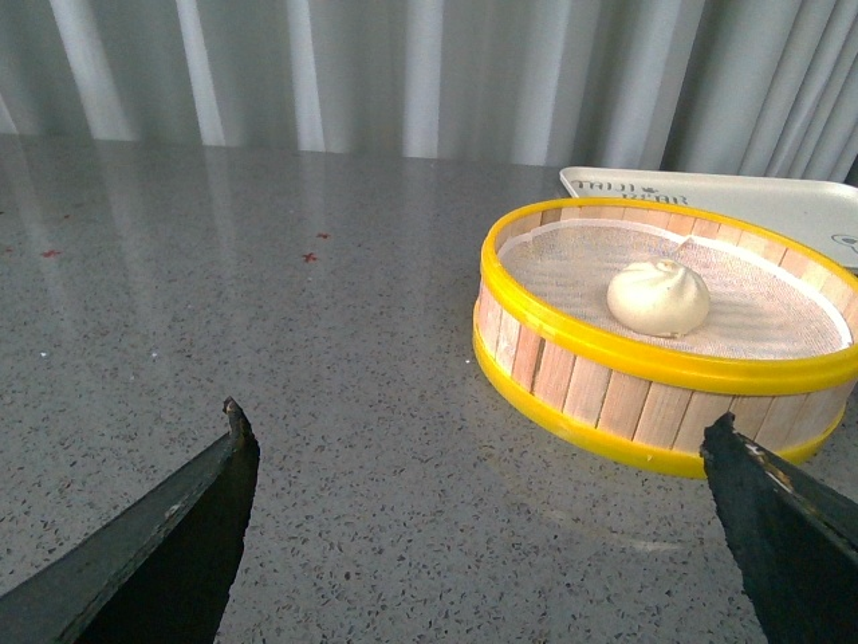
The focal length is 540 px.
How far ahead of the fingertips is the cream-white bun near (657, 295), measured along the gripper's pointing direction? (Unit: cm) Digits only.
20.0
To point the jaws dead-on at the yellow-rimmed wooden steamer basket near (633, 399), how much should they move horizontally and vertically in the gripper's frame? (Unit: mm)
right by 86, down by 82
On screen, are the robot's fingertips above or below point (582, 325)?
below
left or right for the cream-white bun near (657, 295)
right
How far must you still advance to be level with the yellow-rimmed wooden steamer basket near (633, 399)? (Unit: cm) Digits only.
12.1
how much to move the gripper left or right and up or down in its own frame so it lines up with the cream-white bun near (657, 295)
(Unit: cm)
right by 12.5, down by 6.8
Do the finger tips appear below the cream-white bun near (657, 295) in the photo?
yes
